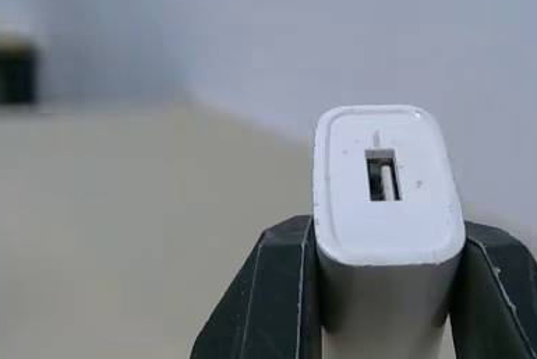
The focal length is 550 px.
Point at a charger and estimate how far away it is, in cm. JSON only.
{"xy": [389, 229], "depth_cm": 8.1}
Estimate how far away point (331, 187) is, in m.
0.088
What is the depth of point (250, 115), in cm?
80.4
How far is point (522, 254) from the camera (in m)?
0.077
